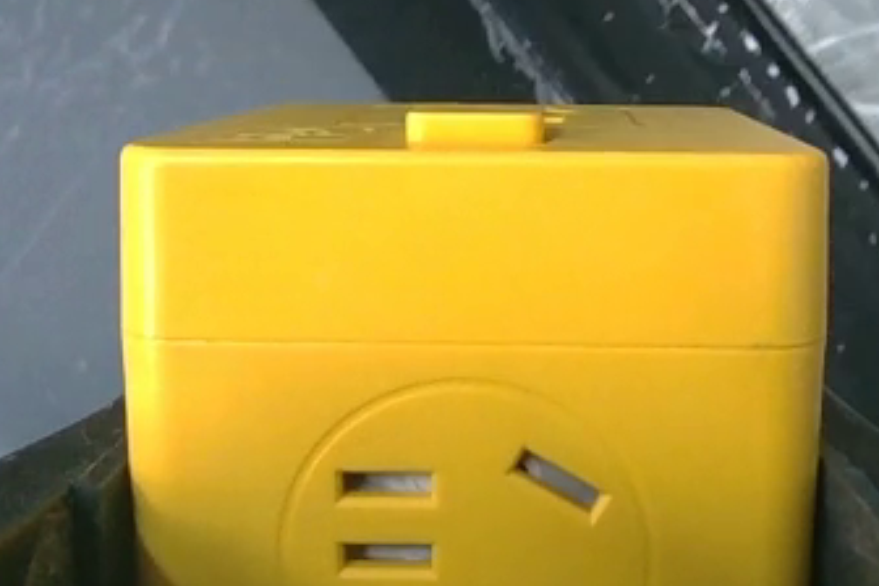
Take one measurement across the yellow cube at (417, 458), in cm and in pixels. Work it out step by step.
True size ≈ 5.7 cm
Edges: (132, 456), (814, 462)
Size in pixels = √((814 − 132)² + (462 − 456)²) = 682 px
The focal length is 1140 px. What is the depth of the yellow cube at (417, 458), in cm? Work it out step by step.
Depth = focal length × true size ÷ size in pixels = 1140 × 5.7 ÷ 682 = 9.5 cm
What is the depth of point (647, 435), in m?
0.094
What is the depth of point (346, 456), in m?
0.095
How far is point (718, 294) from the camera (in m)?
0.093
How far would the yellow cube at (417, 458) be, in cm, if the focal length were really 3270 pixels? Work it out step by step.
Depth = focal length × true size ÷ size in pixels = 3270 × 5.7 ÷ 682 = 27.3 cm
